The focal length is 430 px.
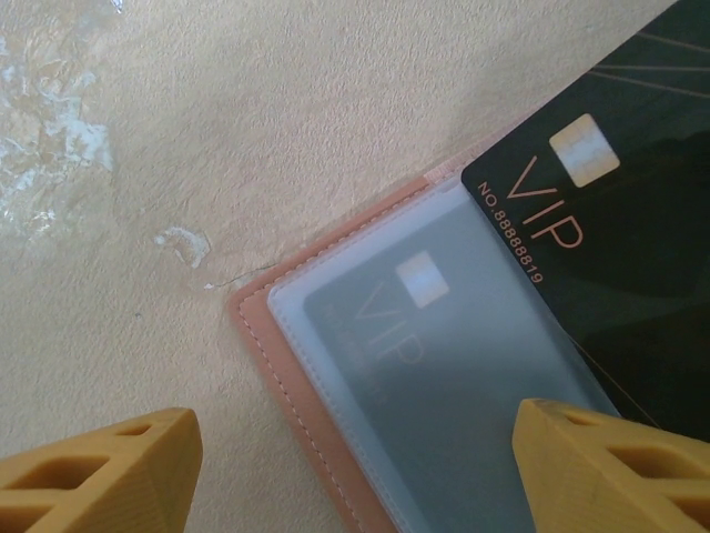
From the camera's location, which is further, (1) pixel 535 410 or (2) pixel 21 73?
(2) pixel 21 73

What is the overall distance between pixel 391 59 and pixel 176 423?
0.329ft

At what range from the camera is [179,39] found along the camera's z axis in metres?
0.121

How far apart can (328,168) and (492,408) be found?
69 millimetres

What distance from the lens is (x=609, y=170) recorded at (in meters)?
0.078

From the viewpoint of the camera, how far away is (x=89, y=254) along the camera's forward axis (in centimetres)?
11.7

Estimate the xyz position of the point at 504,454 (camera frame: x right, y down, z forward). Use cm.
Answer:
(3.3, 4.1, 9.3)

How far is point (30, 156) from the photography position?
12.2cm

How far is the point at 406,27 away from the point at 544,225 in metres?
0.066

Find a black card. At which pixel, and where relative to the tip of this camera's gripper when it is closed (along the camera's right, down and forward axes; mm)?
[621,222], offset (49, -42, -16)

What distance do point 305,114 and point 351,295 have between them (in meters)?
0.050

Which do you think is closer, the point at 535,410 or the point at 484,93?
the point at 535,410

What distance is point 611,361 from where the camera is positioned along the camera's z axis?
0.275 feet

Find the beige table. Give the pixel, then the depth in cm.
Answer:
(277,111), 11.5 cm

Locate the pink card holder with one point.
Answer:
(277,366)

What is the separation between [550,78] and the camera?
4.26 inches

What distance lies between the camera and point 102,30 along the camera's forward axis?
0.406 ft

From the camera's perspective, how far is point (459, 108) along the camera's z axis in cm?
11.0

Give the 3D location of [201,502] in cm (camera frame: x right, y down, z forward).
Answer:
(-3.7, 5.9, 10.6)
